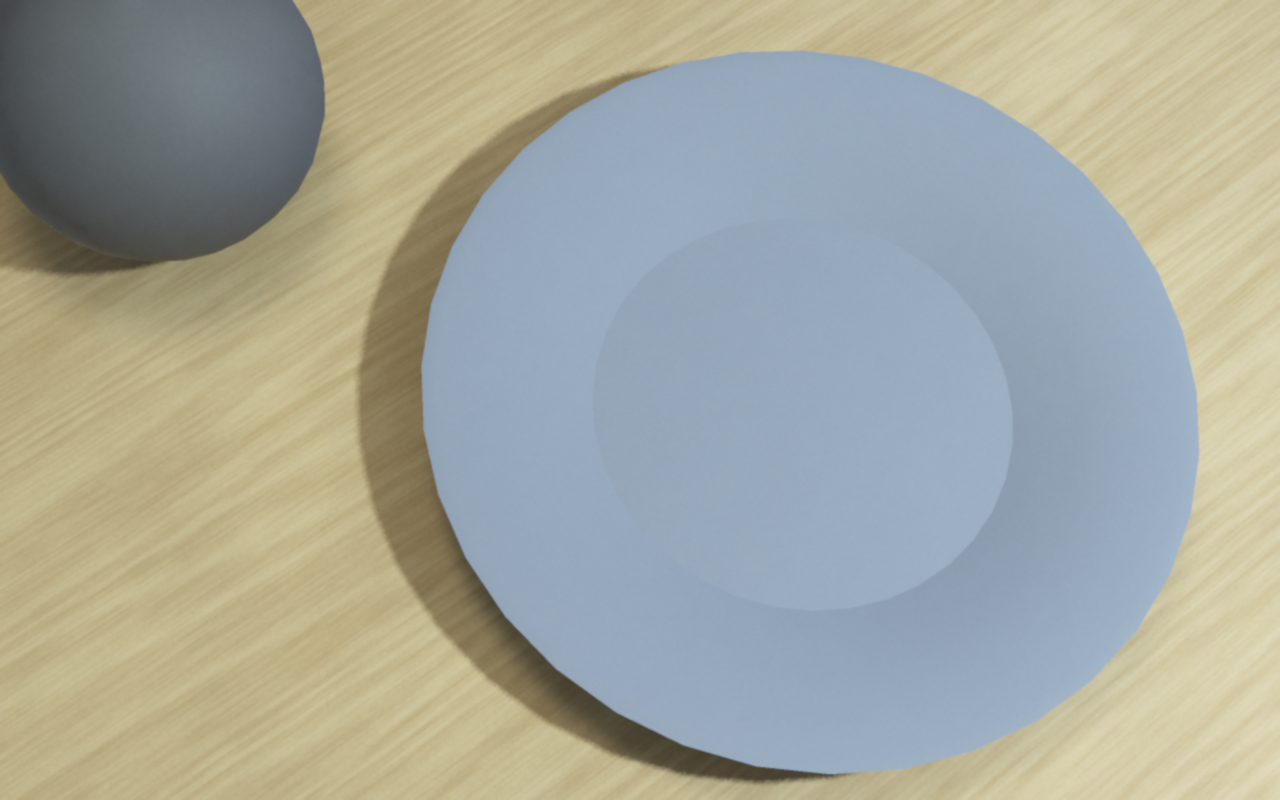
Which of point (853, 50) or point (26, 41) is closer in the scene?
point (26, 41)

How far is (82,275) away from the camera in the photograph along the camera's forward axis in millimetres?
349

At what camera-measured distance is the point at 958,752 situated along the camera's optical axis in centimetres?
30.6

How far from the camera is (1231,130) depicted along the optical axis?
15.14 inches

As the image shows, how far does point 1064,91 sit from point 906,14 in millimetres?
41

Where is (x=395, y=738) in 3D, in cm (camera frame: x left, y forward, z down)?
(4.7, 31.7, 6.5)

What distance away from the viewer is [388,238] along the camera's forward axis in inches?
14.09

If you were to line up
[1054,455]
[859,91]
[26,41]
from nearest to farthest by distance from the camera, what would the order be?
[26,41]
[1054,455]
[859,91]

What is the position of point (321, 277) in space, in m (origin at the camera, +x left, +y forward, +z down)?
(0.068, 0.353, -0.026)

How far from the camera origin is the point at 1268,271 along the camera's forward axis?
371 mm

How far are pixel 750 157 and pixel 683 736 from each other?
0.423ft

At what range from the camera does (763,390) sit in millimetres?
346

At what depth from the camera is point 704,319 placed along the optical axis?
1.153ft

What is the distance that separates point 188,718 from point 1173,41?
0.269 meters

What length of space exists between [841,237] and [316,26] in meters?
0.129

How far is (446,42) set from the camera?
37.8cm

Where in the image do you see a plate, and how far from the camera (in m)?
(810, 411), 0.345 m

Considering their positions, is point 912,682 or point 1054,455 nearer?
point 912,682
